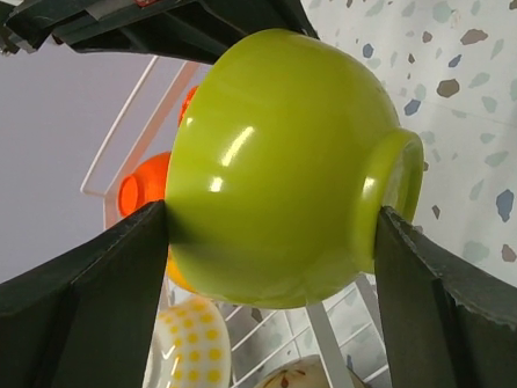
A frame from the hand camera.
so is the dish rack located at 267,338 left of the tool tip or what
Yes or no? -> yes
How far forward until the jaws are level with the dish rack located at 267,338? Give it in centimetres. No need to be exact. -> 6 cm
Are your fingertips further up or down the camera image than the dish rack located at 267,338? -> up
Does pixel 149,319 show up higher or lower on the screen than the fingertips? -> lower
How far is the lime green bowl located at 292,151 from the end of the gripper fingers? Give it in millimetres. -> 30 mm
